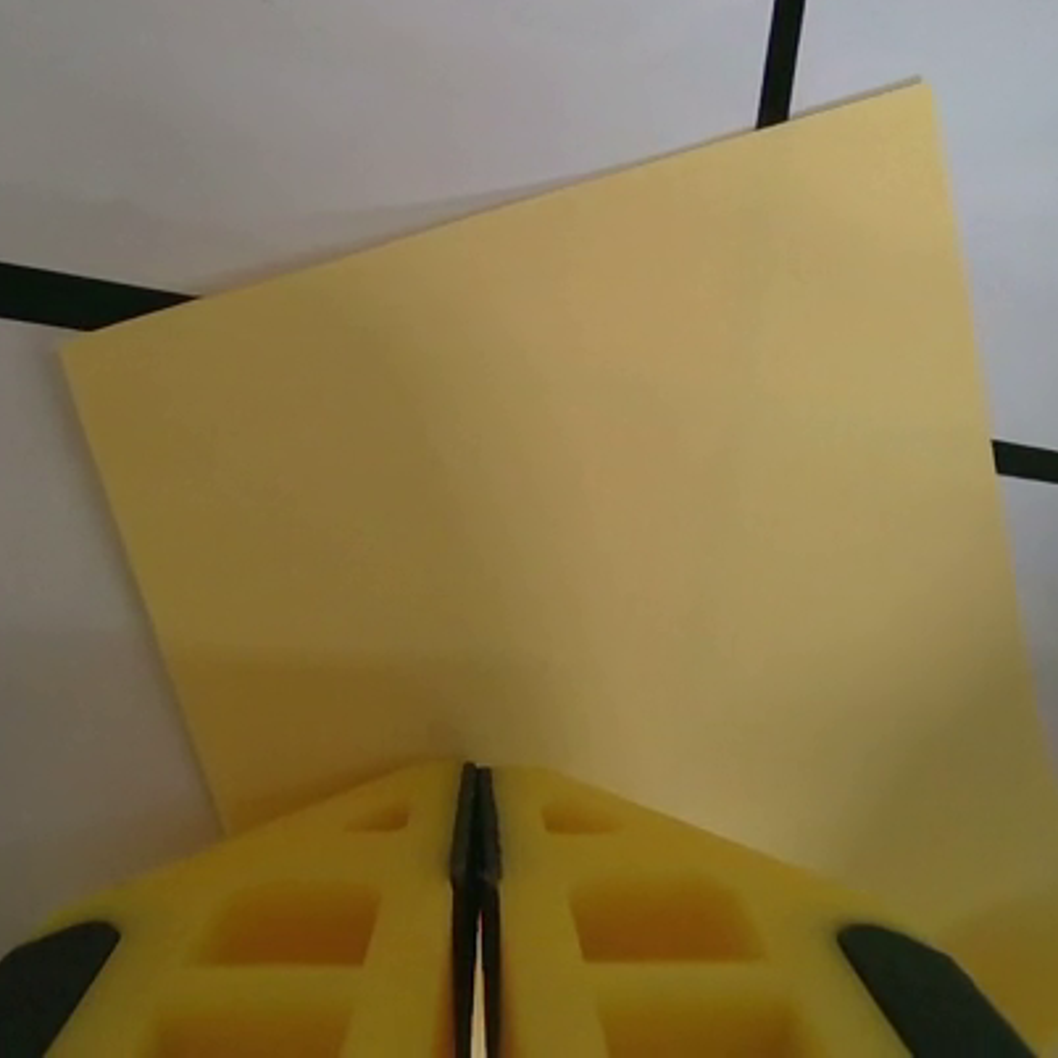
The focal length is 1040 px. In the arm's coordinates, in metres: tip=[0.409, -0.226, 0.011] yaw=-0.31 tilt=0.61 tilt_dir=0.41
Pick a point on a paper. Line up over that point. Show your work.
Paper: at (522, 480)
Spot straight below the gripper: (470, 804)
Error right in the picture ≈ 0.005 m
Error up in the picture ≈ 0.030 m
Picture right, in the arm's axes = (cos(yaw), sin(yaw)) = (cos(-0.31), sin(-0.31)) = (0.952, -0.305)
Picture up, in the arm's axes = (-sin(yaw), cos(yaw)) = (0.305, 0.952)
Move = error right × picture right + error up × picture up = 0.005 × (0.952, -0.305) + 0.030 × (0.305, 0.952) = (0.014, 0.027) m
Goal = tip + move = (0.409, -0.226) + (0.014, 0.027) = (0.423, -0.199) m
Length of the move = √(0.014² + 0.027²) = 0.030 m
Lined up before moving (within 0.02 m)? 0.030 ≥ 0.02, so no
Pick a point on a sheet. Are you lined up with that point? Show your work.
Sheet: at (601, 480)
Spot straight below the gripper: (470, 804)
Error right in the picture ≈ 0.013 m
Error up in the picture ≈ 0.029 m
Picture right, in the arm's axes = (cos(yaw), sin(yaw)) = (cos(-0.31), sin(-0.31)) = (0.952, -0.305)
Picture up, in the arm's axes = (-sin(yaw), cos(yaw)) = (0.305, 0.952)
Move = error right × picture right + error up × picture up = 0.013 × (0.952, -0.305) + 0.029 × (0.305, 0.952) = (0.021, 0.024) m
Goal = tip + move = (0.409, -0.226) + (0.021, 0.024) = (0.430, -0.202) m
Length of the move = √(0.021² + 0.024²) = 0.032 m
Lined up (within 0.02 m)? 0.032 ≥ 0.02, so no
